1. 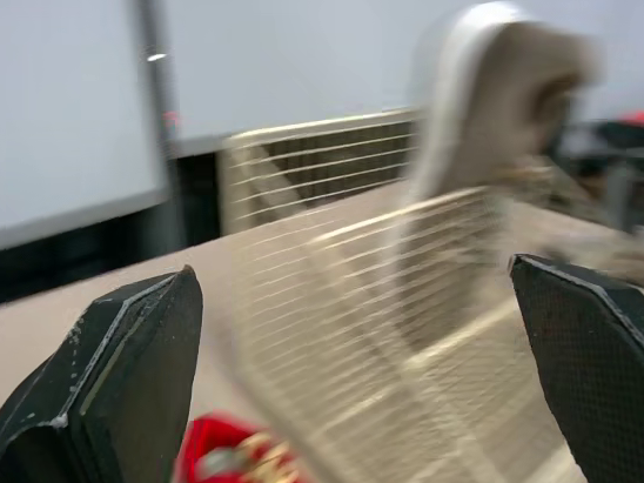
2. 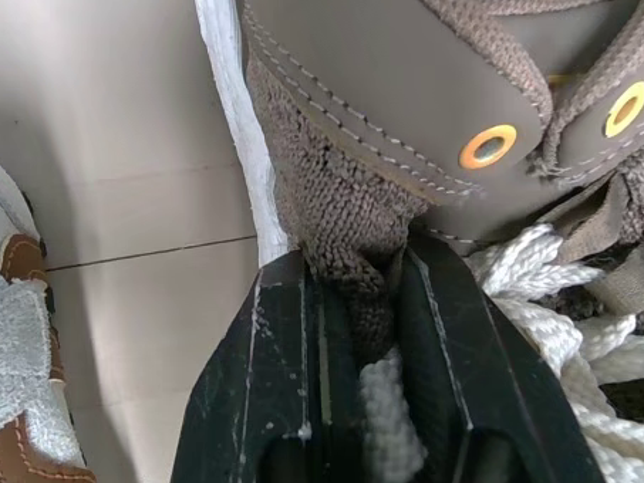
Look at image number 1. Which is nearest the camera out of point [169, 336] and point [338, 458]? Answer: point [169, 336]
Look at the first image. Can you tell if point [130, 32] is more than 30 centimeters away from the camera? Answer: yep
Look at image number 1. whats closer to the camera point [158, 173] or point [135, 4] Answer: point [135, 4]
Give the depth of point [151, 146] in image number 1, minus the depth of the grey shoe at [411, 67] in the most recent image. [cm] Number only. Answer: 65.7
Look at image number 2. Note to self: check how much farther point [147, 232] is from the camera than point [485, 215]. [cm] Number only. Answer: 5.4
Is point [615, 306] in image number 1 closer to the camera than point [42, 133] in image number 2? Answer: yep
